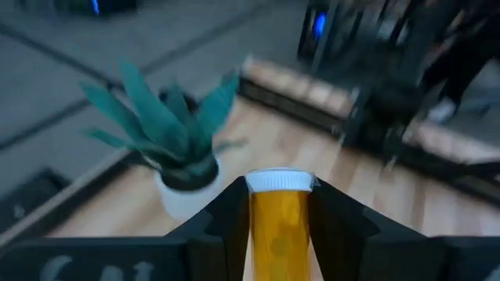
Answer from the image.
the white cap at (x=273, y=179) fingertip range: 1.3 cm.
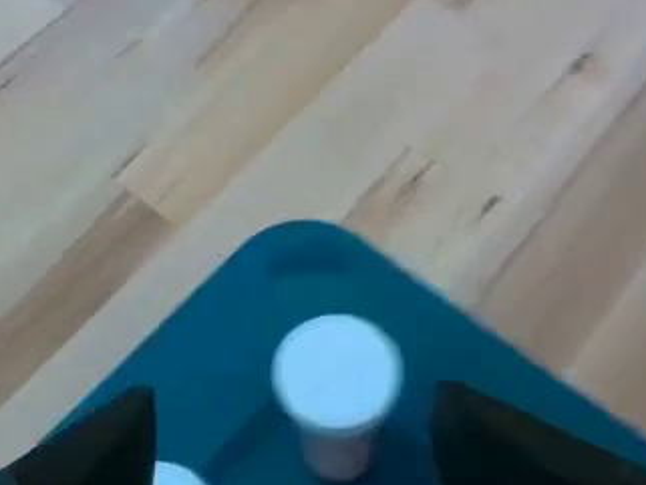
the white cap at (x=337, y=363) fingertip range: 3.4 cm.
